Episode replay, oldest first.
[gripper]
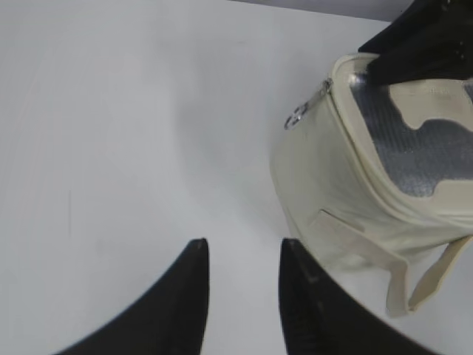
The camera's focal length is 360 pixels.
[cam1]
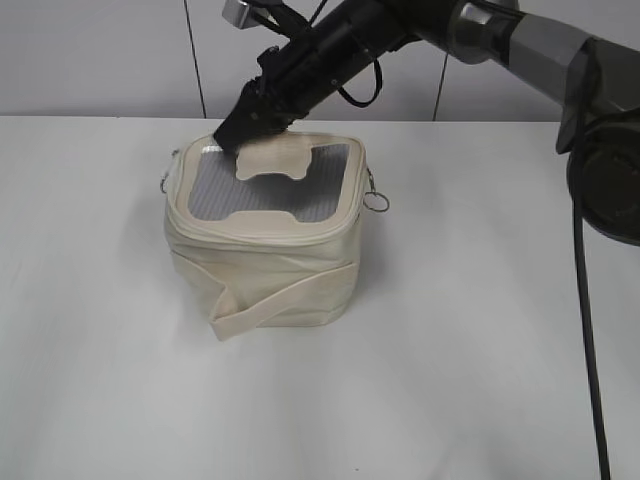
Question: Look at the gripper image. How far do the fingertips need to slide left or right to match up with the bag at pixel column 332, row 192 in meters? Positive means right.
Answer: +0.070

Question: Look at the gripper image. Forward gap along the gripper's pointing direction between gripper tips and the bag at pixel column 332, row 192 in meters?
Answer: 0.154

